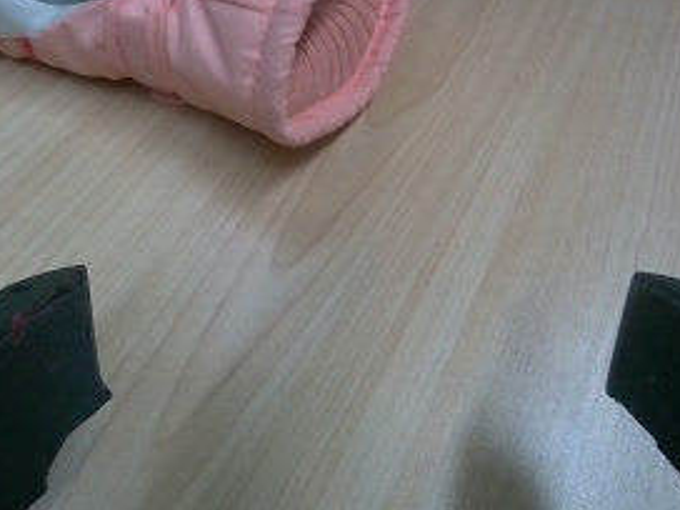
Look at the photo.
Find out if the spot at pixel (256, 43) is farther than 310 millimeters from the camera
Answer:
No
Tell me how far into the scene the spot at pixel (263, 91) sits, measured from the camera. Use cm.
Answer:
About 13.4 centimeters
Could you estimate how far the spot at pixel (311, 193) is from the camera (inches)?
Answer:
About 6.0 inches
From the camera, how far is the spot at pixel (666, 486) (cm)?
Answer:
About 11.2 centimeters
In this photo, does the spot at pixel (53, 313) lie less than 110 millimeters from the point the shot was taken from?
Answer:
Yes
